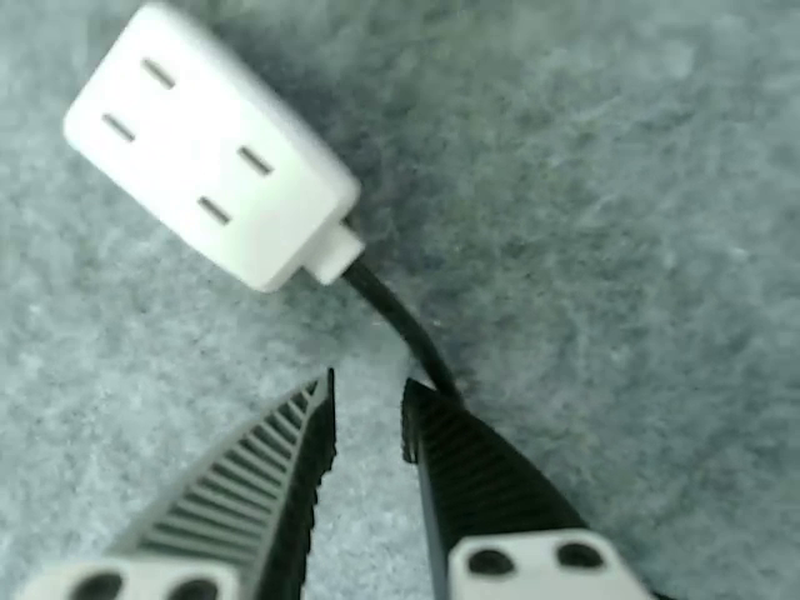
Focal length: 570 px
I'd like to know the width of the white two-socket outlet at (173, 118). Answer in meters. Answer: Probably around 0.03 m.
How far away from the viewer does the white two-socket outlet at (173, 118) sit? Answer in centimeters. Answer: About 9 cm from the camera.
